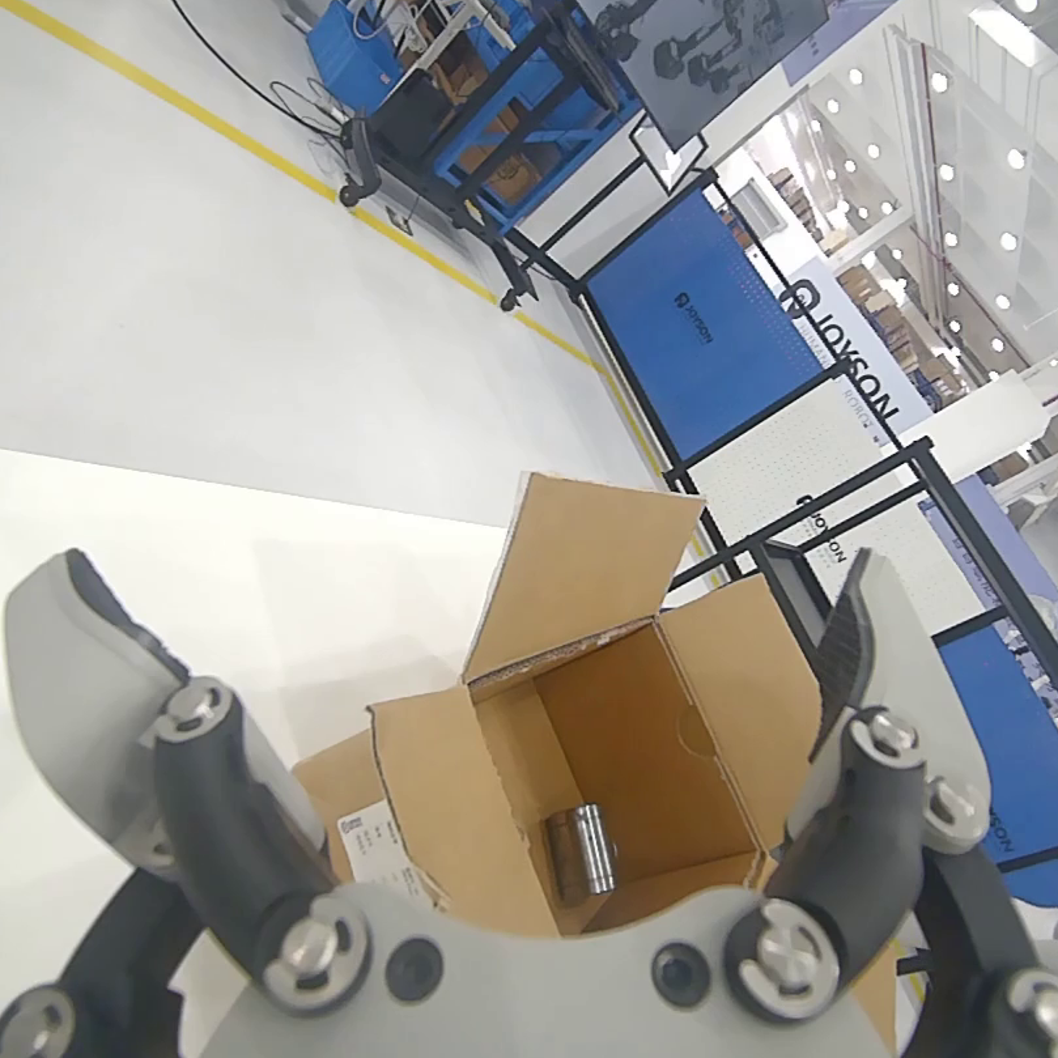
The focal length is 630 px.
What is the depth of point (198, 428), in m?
1.350
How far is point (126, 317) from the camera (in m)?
1.345
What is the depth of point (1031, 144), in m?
4.563
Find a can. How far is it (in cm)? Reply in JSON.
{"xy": [580, 854], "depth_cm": 53.8}
